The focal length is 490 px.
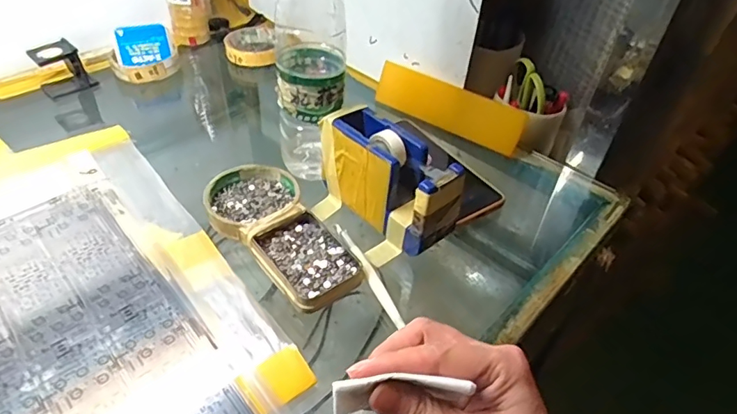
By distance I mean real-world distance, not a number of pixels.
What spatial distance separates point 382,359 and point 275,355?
120 mm

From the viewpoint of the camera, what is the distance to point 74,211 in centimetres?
42.8

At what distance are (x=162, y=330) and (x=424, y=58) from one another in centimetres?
42.5

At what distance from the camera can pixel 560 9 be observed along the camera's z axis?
574 millimetres

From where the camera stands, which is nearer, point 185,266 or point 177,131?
point 185,266

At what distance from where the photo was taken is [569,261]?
43.6cm

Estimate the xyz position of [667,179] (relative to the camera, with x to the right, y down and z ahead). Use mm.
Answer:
(618, -57, 1012)

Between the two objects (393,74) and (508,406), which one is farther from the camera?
(393,74)

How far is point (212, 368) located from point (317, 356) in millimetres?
232

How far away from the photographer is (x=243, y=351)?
1.092 feet

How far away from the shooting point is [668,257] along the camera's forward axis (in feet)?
3.865

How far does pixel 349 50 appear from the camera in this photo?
681mm

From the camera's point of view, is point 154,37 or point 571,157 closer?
point 571,157

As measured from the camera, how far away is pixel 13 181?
45.7cm

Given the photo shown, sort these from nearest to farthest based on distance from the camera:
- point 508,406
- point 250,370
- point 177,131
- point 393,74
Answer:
1. point 508,406
2. point 250,370
3. point 393,74
4. point 177,131

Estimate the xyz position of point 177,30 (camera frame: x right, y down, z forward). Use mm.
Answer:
(-273, -253, 713)

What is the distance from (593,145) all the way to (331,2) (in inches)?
12.14

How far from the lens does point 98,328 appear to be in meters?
0.340

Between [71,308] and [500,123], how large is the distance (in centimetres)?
44.6

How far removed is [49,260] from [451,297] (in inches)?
24.13

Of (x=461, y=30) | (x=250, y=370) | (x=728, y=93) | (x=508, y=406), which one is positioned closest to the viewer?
(x=508, y=406)

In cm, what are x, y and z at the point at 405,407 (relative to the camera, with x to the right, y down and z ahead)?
(1.8, 9.8, 23.8)

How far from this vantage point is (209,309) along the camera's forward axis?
35.5cm
